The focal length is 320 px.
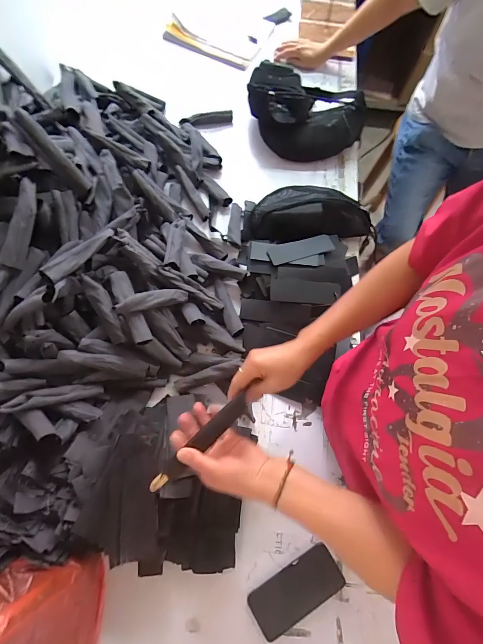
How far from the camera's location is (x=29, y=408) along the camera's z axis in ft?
1.787

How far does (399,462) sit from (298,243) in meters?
0.536

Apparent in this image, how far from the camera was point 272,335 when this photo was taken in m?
0.680

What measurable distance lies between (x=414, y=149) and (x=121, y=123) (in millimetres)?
859

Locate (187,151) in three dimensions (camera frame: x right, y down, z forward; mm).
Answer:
(-136, -441, 852)

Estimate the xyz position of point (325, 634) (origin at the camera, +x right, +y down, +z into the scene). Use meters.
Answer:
(0.150, 0.549, 0.539)

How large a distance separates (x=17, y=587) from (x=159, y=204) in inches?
28.53

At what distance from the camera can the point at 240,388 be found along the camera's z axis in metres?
0.476

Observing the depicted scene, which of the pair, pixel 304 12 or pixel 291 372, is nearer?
pixel 291 372

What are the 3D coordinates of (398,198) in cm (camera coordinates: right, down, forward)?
(52.0, -40.6, 104.3)

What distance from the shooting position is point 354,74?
3.334ft

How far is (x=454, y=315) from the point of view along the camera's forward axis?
0.262m

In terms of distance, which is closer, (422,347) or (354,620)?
(422,347)

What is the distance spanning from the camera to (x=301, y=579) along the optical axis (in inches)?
21.78

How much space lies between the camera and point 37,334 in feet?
1.843

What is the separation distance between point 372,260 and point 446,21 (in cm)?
64.6

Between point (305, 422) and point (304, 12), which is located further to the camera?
point (304, 12)

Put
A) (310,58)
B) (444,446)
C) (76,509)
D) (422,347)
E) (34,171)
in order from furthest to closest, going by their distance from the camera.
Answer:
(310,58)
(34,171)
(76,509)
(422,347)
(444,446)

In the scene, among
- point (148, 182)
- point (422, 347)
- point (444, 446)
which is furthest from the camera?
point (148, 182)

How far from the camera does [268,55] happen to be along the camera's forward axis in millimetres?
1246

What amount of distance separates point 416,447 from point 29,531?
0.569 m

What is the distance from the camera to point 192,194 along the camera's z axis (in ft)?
2.672

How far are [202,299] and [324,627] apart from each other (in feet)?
2.120
